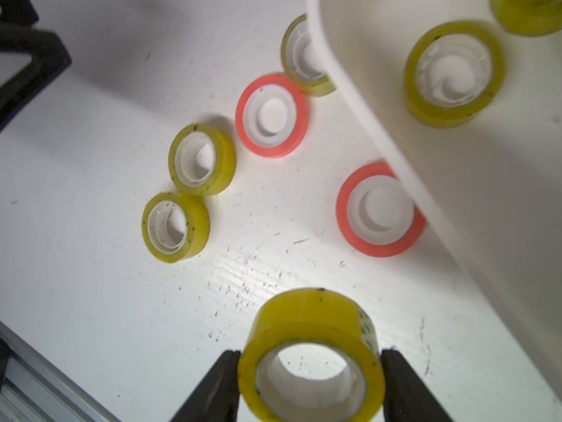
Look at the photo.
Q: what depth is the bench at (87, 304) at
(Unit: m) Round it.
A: 0.27
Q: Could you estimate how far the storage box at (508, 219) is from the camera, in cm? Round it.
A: 14
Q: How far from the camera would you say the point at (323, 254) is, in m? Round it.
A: 0.18
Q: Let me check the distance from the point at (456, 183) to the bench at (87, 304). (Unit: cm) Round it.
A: 32
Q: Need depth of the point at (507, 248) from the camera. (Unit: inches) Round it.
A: 6
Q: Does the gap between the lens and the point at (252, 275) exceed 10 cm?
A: Yes.
